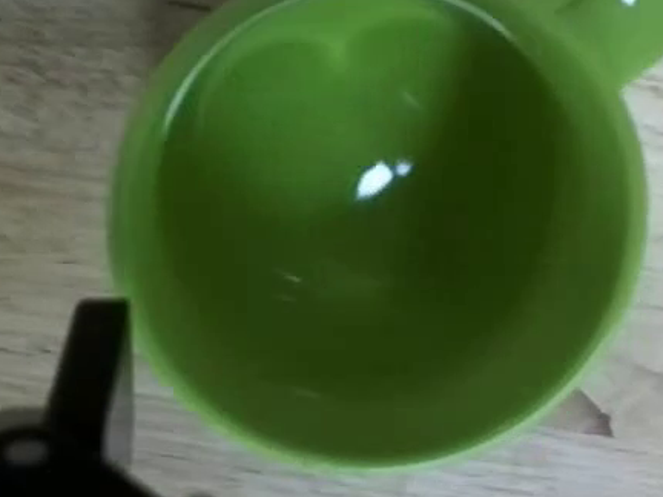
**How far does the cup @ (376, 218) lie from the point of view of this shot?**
About 252 mm.

